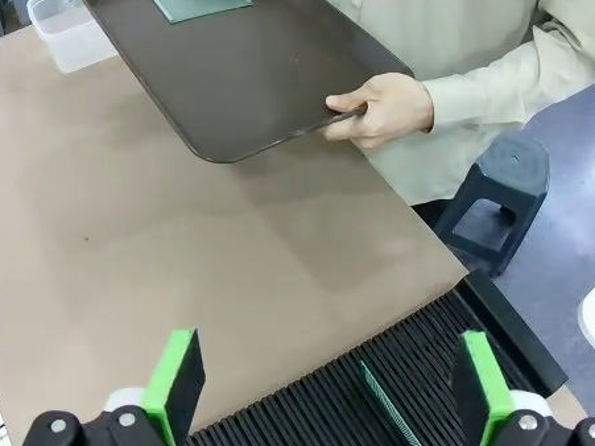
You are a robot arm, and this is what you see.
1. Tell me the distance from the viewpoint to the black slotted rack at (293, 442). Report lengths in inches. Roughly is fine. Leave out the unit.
18
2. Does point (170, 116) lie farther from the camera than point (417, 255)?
No.
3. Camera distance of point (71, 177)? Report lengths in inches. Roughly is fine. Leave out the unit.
25
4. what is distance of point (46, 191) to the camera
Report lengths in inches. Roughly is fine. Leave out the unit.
24
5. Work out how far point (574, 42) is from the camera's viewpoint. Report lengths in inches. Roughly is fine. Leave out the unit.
18
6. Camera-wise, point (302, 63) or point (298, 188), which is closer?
point (302, 63)
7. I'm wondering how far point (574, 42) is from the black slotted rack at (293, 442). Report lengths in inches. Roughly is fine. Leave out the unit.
21
